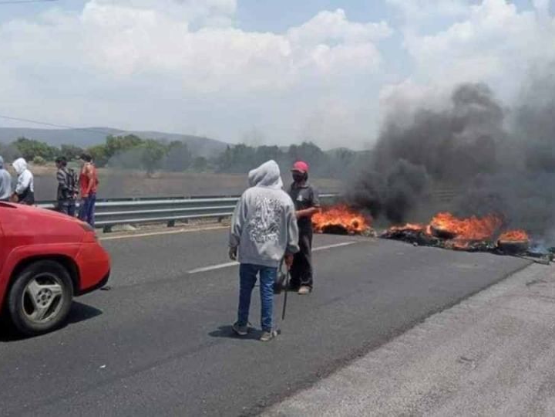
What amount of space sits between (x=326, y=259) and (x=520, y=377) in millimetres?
6480

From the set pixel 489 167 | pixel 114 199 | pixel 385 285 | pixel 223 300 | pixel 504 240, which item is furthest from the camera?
pixel 489 167

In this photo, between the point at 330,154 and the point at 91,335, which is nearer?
the point at 91,335

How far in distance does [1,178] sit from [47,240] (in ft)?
18.2

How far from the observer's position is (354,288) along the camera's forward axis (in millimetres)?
8451

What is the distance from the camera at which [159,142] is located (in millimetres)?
28205

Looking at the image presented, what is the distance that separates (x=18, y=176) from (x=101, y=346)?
7.44 m

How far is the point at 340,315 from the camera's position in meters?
6.82

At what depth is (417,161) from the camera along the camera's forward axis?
27.8 meters

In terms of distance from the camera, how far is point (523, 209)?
18984mm

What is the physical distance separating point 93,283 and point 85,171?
7.42 meters

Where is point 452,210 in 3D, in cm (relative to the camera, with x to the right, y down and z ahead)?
(599, 7, 2034)

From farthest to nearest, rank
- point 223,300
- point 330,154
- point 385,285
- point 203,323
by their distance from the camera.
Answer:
point 330,154
point 385,285
point 223,300
point 203,323

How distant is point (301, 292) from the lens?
797 cm

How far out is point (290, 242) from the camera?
19.1ft

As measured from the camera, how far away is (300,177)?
806 centimetres

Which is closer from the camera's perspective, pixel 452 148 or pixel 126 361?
pixel 126 361

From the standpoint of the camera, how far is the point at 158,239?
13022mm

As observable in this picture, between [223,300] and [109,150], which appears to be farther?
[109,150]

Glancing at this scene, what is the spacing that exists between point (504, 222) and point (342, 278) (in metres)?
10.7

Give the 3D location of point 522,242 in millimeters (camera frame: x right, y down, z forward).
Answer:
(5470, 767, 13230)

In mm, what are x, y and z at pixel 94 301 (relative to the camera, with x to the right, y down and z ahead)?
(-2075, 1055, 6943)

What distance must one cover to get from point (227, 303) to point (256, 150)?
83.0ft
